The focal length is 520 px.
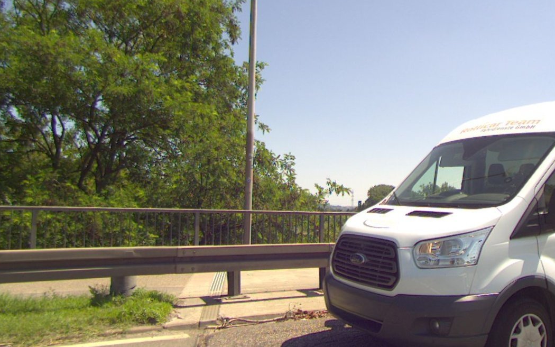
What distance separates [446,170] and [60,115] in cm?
1124

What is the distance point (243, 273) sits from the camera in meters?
8.04

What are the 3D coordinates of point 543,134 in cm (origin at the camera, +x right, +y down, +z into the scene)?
(256, -36, 485)

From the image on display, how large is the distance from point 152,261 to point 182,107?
234 inches

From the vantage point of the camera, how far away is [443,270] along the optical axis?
410 cm

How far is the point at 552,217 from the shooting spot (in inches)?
163

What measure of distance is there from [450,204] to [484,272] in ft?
2.97

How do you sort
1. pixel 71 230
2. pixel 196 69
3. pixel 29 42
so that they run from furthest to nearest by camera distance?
1. pixel 196 69
2. pixel 29 42
3. pixel 71 230

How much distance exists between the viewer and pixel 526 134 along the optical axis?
16.7ft

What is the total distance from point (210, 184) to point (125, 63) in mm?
2882

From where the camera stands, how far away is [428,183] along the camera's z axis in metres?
5.74

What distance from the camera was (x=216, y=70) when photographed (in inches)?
544

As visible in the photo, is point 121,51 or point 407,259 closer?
point 407,259

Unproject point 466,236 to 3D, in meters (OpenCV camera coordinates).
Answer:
(1.59, 0.51, 4.25)

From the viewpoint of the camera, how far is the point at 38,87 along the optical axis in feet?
36.9

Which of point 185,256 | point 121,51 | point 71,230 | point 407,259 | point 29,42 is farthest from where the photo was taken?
point 121,51

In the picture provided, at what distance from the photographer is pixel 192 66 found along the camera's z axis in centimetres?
1354

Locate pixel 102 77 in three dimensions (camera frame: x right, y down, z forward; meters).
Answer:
(-3.69, -1.95, 11.41)

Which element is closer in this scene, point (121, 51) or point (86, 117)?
point (121, 51)

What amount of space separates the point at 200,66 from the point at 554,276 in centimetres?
1216

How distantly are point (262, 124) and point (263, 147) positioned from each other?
169 inches

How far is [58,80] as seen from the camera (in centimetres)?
1142
